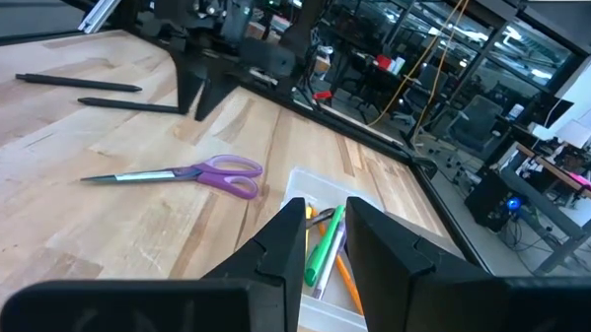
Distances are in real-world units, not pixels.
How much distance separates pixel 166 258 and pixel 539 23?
5.204m

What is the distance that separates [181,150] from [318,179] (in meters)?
0.183

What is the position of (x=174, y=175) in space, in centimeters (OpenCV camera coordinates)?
(-12.9, 1.0, 34.3)

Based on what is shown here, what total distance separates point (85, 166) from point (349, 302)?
0.287 metres

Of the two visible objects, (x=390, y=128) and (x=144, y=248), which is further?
(x=390, y=128)

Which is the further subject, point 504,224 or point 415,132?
point 415,132

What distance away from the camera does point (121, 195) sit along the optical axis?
29.7 centimetres

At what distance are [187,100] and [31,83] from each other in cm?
18.5

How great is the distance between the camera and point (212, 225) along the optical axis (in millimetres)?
319

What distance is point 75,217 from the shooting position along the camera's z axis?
0.255 m

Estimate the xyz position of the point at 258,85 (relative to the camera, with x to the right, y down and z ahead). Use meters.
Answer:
(-0.082, -0.183, 0.723)

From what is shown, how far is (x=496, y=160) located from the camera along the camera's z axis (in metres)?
3.445

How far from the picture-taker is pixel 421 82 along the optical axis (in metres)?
3.821

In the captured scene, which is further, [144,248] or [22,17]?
[22,17]

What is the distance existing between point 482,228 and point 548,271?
70.1 centimetres

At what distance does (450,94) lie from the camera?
376.2 cm

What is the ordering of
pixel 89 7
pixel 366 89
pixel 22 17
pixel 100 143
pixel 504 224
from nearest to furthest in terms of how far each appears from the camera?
pixel 100 143, pixel 22 17, pixel 89 7, pixel 504 224, pixel 366 89

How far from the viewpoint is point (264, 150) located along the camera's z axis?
1.695 feet

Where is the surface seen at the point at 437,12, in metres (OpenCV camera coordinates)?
(1.631, -1.767, 3.584)

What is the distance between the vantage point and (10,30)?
45.7 cm

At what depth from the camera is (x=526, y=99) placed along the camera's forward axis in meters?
3.702

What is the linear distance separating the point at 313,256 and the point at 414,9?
401.5 cm

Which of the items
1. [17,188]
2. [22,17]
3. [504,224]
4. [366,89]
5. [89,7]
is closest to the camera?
[17,188]
